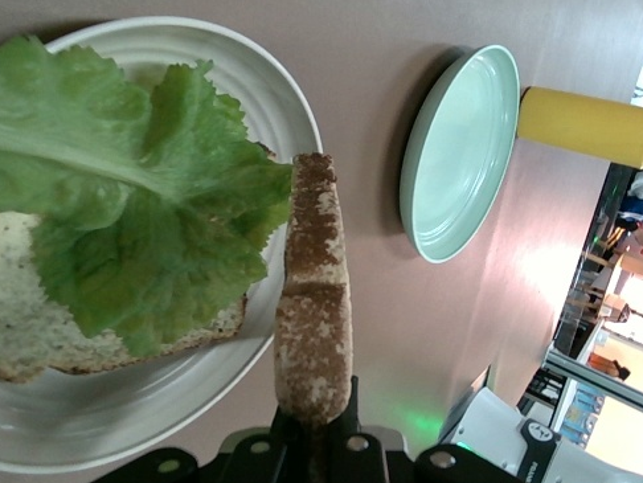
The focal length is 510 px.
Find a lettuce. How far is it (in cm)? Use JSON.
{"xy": [158, 200], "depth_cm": 19.5}
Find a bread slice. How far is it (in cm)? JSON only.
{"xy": [13, 332], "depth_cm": 18.6}
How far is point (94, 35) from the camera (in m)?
0.169
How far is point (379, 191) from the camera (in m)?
0.402
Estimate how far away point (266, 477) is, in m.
0.105
